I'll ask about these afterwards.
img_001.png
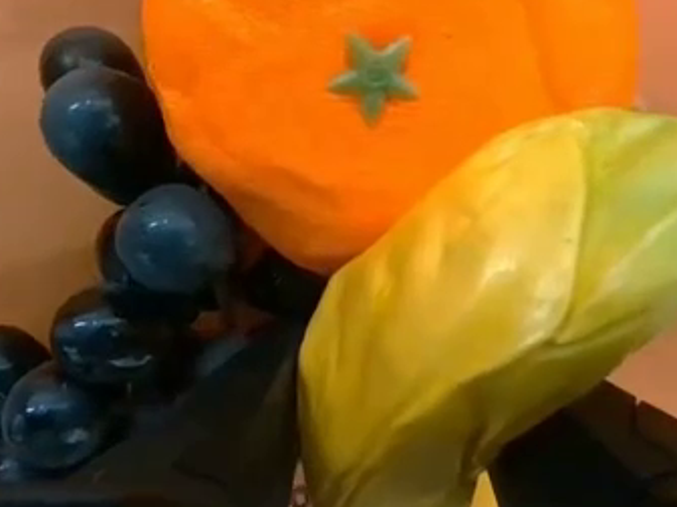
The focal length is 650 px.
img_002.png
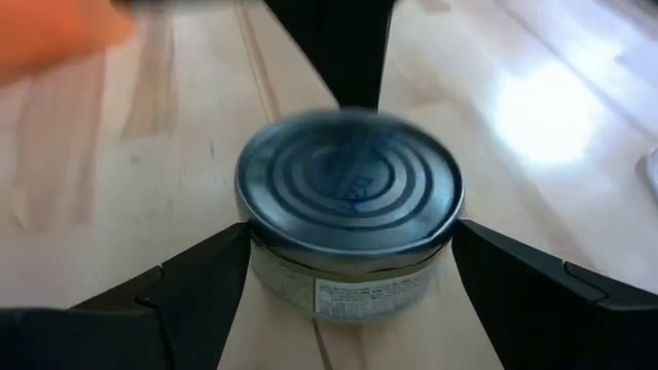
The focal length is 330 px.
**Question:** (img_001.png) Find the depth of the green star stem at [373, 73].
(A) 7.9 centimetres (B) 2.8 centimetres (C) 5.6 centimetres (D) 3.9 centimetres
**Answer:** A

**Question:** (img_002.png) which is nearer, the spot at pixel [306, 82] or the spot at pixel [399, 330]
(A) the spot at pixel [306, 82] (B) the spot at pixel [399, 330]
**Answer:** B

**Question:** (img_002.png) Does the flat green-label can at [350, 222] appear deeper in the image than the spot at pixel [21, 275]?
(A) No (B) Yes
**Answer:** A

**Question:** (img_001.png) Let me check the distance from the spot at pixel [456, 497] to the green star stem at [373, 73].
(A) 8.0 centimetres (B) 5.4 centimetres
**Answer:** B

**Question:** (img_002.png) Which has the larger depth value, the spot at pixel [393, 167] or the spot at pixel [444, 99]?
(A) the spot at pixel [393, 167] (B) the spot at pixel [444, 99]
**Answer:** B

